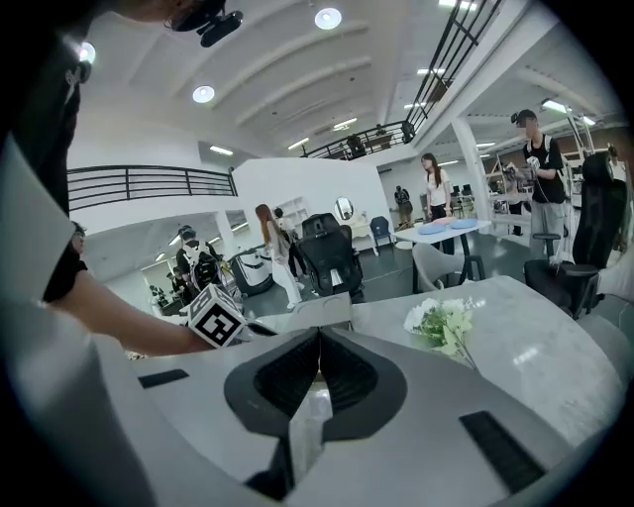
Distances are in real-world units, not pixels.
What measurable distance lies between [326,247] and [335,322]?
0.995 metres

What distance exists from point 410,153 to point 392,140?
91.9 centimetres

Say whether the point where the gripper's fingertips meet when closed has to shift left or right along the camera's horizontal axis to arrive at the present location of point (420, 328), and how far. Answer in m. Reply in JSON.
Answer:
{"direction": "right", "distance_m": 0.274}

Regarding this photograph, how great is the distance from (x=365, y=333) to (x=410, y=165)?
622.1 centimetres

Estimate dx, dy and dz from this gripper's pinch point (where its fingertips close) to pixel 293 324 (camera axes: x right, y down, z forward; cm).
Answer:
(-8.9, 20.7, 41.3)

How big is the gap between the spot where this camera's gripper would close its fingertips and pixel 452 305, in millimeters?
411

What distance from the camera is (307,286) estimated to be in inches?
117.79

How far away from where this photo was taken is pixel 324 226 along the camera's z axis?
1327 millimetres

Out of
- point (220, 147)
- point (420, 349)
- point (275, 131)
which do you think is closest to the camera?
point (420, 349)

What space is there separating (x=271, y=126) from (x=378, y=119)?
4.861 metres

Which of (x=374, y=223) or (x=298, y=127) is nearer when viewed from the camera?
(x=374, y=223)

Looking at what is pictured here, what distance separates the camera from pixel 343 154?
4.648 meters

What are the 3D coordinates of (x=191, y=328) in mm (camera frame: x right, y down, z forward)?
(-188, 109, 166)

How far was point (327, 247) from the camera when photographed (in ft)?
4.622

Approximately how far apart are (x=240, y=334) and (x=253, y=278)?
356.1 centimetres

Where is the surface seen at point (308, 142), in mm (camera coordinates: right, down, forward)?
(-537, -5418, 6230)

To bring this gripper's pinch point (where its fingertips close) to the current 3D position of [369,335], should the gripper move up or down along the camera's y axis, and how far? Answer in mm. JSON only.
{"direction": "down", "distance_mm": 194}

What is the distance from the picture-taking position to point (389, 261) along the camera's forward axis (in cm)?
272.6

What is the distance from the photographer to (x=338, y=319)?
464 millimetres

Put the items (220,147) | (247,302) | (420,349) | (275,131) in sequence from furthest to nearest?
1. (275,131)
2. (220,147)
3. (247,302)
4. (420,349)

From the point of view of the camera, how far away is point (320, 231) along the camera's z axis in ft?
4.369

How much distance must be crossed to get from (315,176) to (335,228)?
2691mm

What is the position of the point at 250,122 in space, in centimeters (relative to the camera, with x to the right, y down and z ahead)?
(-276.2, -524.2, 447.2)

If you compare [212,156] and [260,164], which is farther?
[212,156]

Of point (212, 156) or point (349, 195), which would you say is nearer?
point (349, 195)

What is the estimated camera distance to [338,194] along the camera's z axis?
3457mm

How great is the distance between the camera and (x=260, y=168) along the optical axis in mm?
3638
